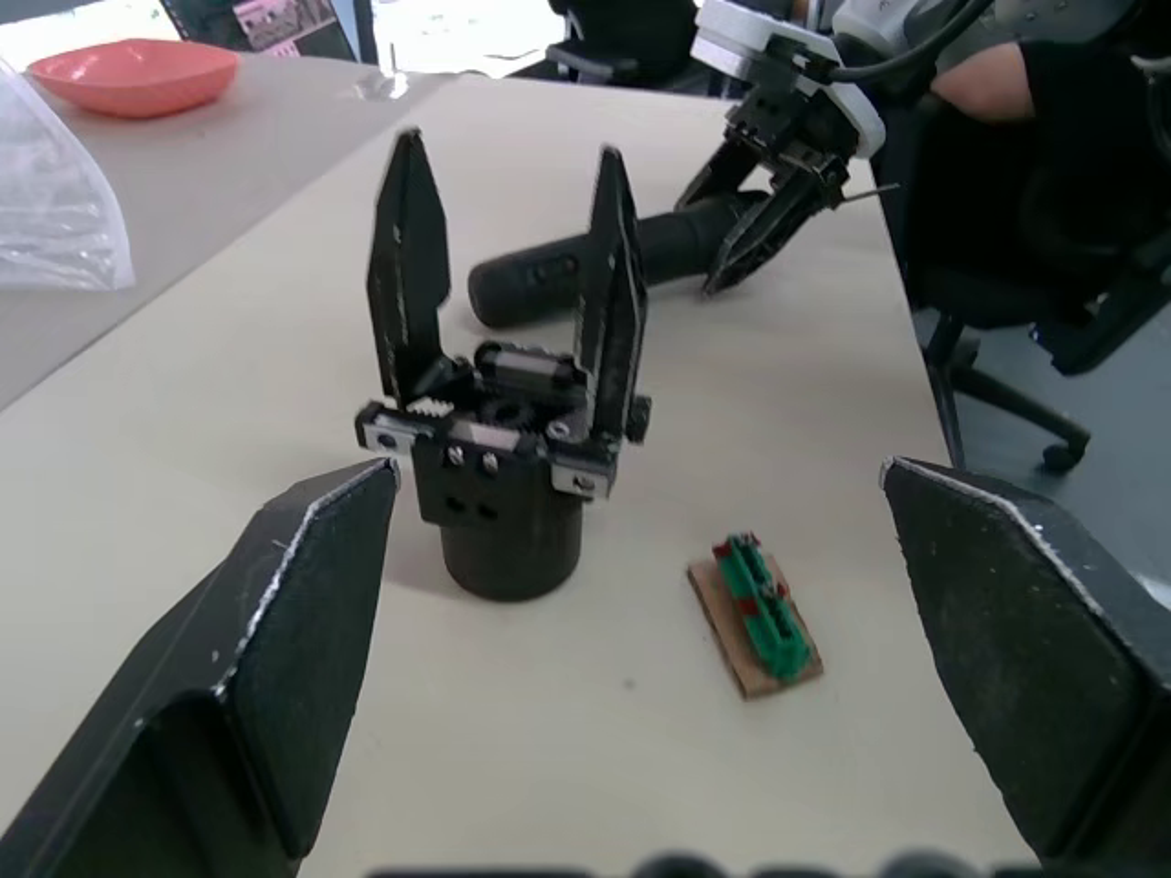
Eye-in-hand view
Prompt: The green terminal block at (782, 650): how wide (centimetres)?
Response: approximately 1.4 cm

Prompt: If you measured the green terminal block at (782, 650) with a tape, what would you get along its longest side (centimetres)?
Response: approximately 4.7 cm

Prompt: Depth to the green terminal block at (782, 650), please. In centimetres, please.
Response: approximately 20.6 cm

